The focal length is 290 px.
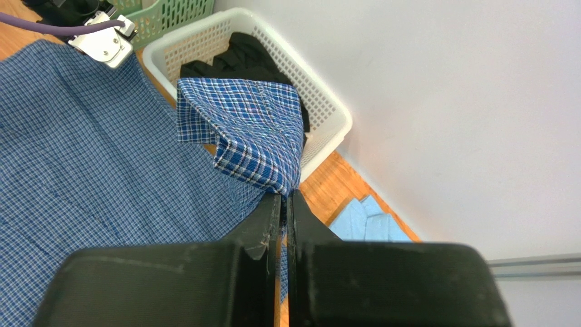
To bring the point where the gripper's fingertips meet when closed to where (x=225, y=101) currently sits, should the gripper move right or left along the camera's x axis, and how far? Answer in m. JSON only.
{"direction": "left", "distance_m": 0.030}

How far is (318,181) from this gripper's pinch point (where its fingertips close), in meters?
0.500

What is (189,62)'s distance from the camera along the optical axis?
1.909 ft

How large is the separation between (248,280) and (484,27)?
1.572 feet

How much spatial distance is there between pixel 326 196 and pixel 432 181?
0.217 metres

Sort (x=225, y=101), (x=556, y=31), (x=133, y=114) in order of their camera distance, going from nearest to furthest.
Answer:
(x=225, y=101) < (x=556, y=31) < (x=133, y=114)

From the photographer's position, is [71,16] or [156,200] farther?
[156,200]

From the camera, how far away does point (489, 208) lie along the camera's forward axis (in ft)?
1.767

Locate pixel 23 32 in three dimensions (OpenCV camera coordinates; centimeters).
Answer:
(-47.9, -23.7, 52.8)

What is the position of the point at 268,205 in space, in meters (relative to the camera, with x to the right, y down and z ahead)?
(-0.007, 0.017, 0.116)

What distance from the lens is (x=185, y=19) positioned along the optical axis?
639 mm

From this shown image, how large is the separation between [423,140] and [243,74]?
0.389 metres

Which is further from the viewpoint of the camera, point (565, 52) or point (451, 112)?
point (451, 112)

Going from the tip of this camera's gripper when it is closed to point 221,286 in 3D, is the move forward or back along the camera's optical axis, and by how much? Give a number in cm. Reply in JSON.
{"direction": "back", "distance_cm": 11.7}

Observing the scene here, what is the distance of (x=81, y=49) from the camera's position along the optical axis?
1.195 feet

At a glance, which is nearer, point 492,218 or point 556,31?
point 556,31

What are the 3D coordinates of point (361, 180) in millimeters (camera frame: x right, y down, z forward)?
(176, 44, 691)

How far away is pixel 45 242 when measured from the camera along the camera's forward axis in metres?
0.426

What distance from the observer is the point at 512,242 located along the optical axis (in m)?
0.552

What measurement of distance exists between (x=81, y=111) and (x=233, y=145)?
52.1 centimetres

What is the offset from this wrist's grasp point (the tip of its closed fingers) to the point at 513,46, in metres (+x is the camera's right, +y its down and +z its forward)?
(0.297, -0.169, 0.230)

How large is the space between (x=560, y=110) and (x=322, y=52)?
378 millimetres

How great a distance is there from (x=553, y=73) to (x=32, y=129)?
0.767m

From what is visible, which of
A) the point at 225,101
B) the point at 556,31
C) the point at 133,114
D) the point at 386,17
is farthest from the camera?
the point at 133,114

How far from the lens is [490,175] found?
0.500 m

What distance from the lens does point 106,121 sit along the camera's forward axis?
0.524 meters

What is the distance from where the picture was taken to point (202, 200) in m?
0.535
